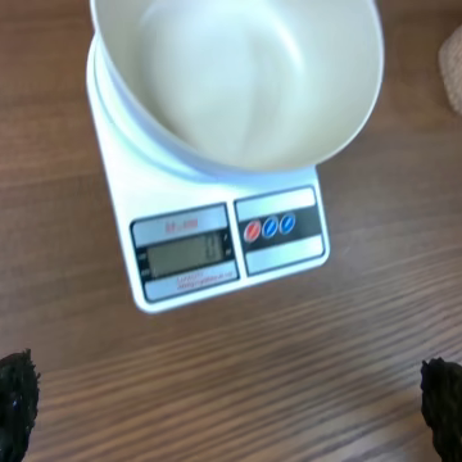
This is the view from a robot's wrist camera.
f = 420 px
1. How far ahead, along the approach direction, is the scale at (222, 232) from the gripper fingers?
7.4 inches
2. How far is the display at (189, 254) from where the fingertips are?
7.4 inches
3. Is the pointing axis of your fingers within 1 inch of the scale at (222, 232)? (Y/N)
N
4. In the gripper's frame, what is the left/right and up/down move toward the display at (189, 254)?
left 1.3 inches; down 2.6 inches
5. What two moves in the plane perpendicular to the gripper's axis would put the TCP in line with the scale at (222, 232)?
left 0.5 inches; down 2.2 inches
